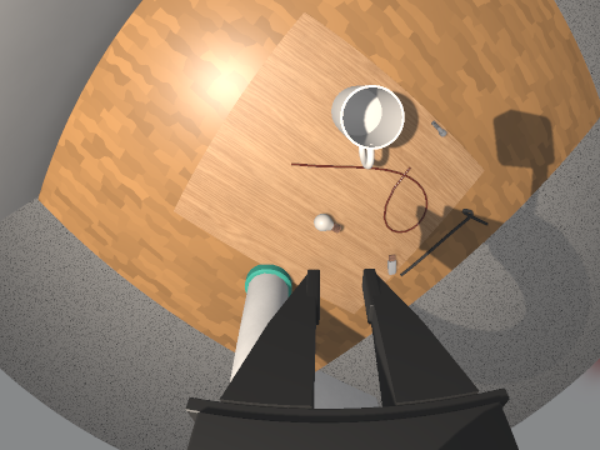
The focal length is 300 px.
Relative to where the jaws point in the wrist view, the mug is 5.5 centimeters up.
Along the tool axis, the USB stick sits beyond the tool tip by 32.6 centimeters.
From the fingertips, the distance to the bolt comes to 38.2 centimeters.
